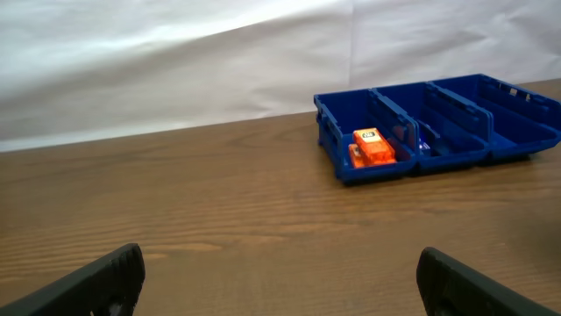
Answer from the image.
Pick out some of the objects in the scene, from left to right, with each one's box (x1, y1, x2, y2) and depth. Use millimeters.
- blue plastic bin: [314, 75, 561, 183], 421 mm
- orange box: [348, 144, 366, 169], 407 mm
- orange box: [353, 128, 395, 165], 385 mm

